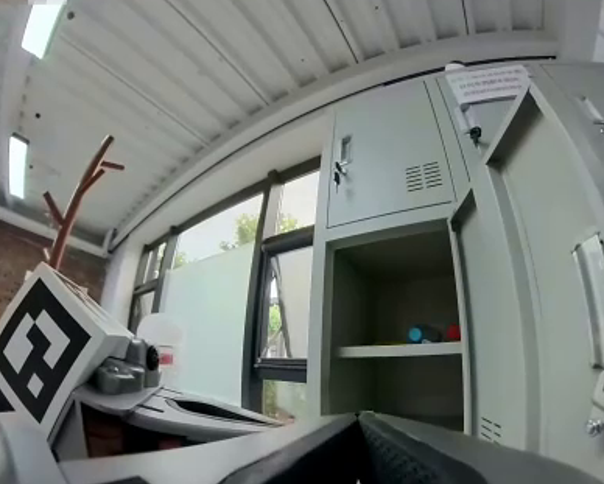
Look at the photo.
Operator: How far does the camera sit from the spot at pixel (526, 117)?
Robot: roughly 156 mm
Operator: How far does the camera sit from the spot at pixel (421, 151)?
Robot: roughly 446 mm
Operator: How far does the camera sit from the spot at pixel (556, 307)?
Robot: roughly 115 mm
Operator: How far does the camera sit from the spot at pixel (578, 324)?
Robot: roughly 88 mm
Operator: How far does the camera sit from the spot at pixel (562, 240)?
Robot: roughly 117 mm
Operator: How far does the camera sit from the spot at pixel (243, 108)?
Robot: roughly 1872 mm
